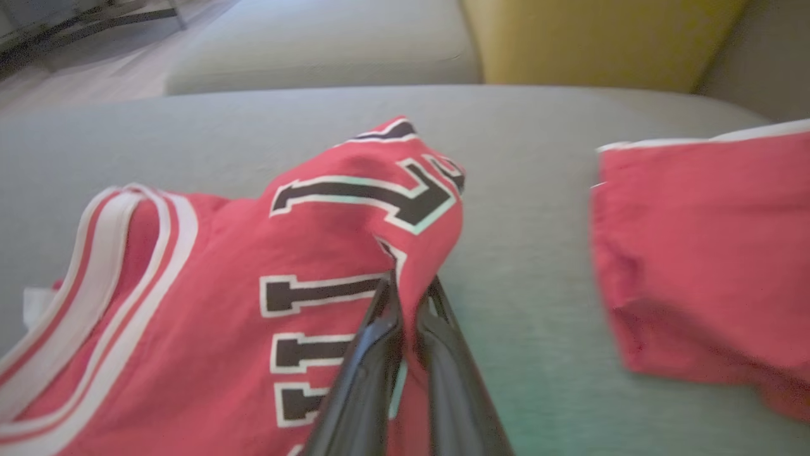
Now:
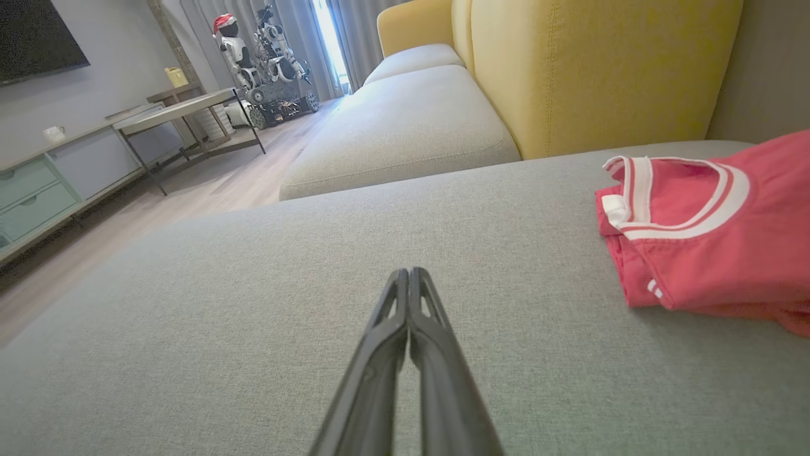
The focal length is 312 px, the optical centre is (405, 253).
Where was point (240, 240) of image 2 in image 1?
[57, 154]
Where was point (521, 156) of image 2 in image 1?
[482, 77]
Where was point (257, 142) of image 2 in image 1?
[173, 12]
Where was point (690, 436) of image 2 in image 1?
out of view
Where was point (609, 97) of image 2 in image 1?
[600, 15]
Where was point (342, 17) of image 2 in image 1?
out of view
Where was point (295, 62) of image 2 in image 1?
out of view
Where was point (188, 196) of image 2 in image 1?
[82, 76]
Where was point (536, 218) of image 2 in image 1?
[472, 176]
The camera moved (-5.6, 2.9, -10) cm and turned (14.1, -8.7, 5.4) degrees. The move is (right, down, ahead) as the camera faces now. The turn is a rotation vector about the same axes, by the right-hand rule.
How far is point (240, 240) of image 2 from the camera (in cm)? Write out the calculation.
Match in image 1: (57, 154)
Lens distortion: too large to triangulate
Depth by eye ≈ 43.8 cm
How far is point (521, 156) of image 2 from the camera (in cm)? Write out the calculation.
Match in image 1: (482, 77)
Lens distortion: small
Without the rotation = (482, 77) rotated by (-14.1, 8.7, -5.4) degrees = (511, 154)
Shift in x = 511 − 521 = -10 px
Pixels from centre = 511 − 405 = 106 px
Depth = (focal length × move right − pixels from centre × move ahead) ÷ shift = (312 × (-5.6) − 106 × (-10)) ÷ (-10) = (-1747.2 − (-1060)) ÷ (-10) = -687.2 ÷ (-10) = 68.7 cm
